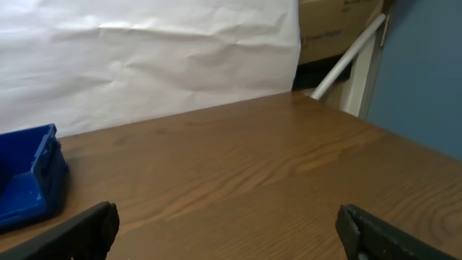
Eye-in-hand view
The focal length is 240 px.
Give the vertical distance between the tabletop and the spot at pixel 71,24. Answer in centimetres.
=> It's 23.4 centimeters up.
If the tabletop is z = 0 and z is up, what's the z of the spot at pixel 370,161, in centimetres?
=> It's 0.0 centimeters up.
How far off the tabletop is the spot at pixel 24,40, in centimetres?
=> Its height is 21.0 centimeters.
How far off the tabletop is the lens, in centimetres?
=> The camera is at 25.2 centimeters.
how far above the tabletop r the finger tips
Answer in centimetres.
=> The drop is 17.8 centimeters.
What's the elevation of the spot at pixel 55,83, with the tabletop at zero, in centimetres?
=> Its height is 12.5 centimeters.
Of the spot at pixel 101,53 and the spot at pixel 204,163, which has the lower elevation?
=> It's the spot at pixel 204,163.
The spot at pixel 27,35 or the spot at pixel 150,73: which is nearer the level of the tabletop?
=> It's the spot at pixel 150,73.
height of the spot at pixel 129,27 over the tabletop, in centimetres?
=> Its height is 22.1 centimeters.
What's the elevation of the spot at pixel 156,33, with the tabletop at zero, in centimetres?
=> It's 20.6 centimeters up.
